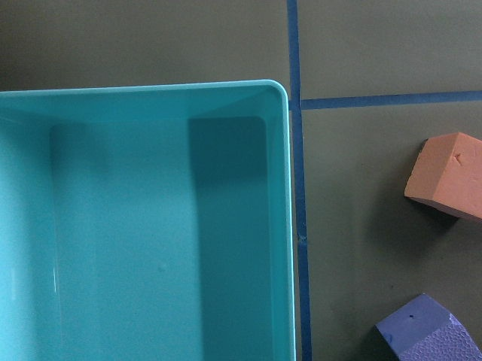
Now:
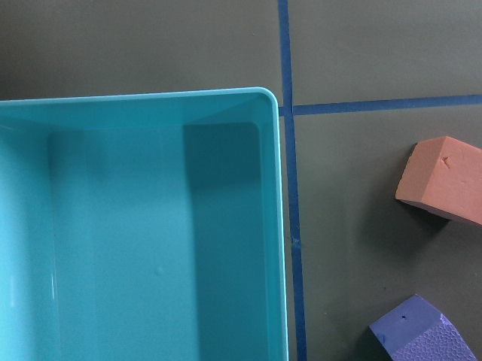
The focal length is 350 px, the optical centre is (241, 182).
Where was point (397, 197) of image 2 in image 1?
[406, 194]
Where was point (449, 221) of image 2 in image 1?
[459, 219]
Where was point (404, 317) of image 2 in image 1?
[411, 317]
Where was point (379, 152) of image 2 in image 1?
[389, 148]
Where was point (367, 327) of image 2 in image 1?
[373, 326]
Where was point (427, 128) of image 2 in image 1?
[438, 124]
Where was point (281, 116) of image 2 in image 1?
[289, 111]
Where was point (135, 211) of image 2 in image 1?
[138, 206]
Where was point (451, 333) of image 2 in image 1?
[460, 333]
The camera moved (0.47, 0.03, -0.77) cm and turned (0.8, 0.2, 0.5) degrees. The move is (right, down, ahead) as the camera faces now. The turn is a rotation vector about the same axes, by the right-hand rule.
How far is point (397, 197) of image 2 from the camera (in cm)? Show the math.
Match in image 1: (406, 194)
Lens distortion: small
Corrected for the turn = (406, 194) rotated by (-0.8, -0.2, -0.5) degrees = (405, 197)
Parallax in x = 405 − 397 = 8 px, too small to triangulate
Depth ≈ 35.3 cm
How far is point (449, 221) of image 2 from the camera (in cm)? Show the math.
Match in image 1: (459, 219)
Lens distortion: small
Corrected for the turn = (459, 219) rotated by (-0.8, -0.2, -0.5) degrees = (458, 222)
Parallax in x = 458 − 449 = 9 px, too small to triangulate
Depth ≈ 35.9 cm
